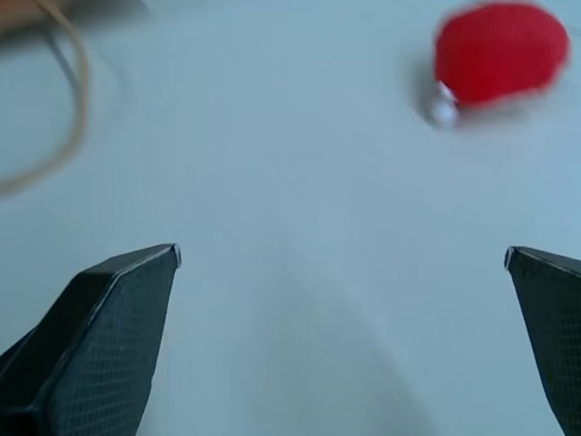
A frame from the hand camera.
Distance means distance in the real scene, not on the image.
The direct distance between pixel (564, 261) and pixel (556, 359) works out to 0.017 m.
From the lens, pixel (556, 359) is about 0.080 m away.
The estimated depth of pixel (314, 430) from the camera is 0.131 m.
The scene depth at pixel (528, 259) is 0.092 m.
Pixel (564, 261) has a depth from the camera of 0.082 m.
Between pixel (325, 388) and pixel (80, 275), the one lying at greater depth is pixel (325, 388).
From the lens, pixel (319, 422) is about 0.132 m away.
